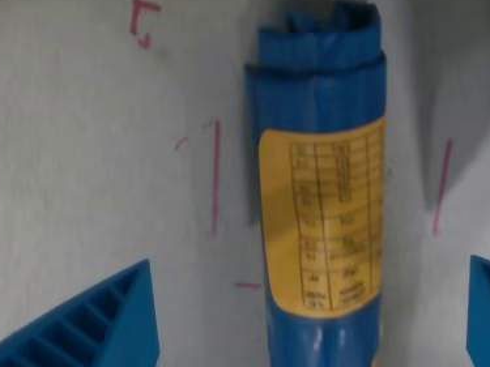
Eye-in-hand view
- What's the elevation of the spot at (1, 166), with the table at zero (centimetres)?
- 0.0 centimeters
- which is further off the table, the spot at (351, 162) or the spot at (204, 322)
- the spot at (351, 162)
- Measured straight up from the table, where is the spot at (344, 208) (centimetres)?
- 3.6 centimeters
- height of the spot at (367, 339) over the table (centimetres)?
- 3.0 centimeters
